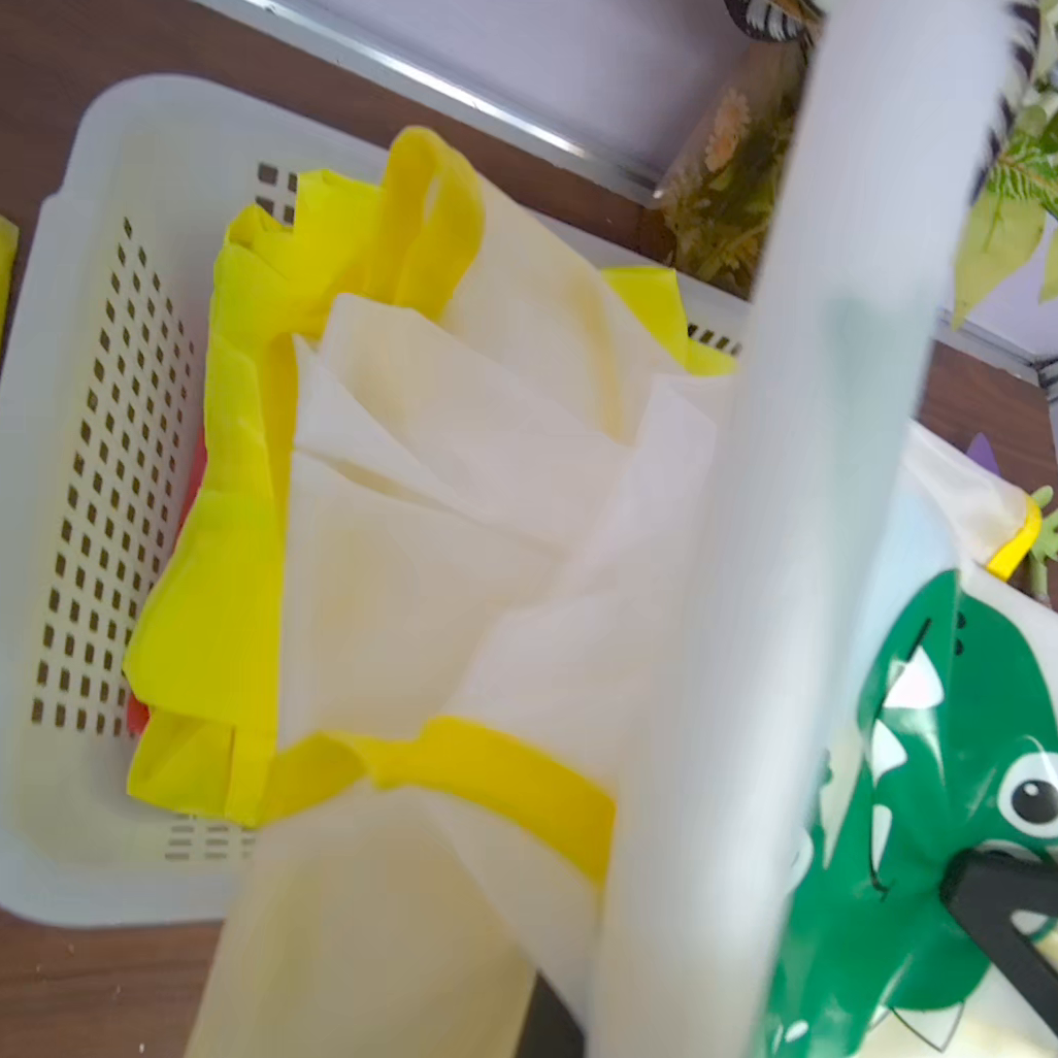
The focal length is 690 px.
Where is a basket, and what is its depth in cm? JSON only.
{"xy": [71, 854], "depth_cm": 19.1}
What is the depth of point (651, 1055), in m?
0.071
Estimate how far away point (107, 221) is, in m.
0.228
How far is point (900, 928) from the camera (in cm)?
17.1
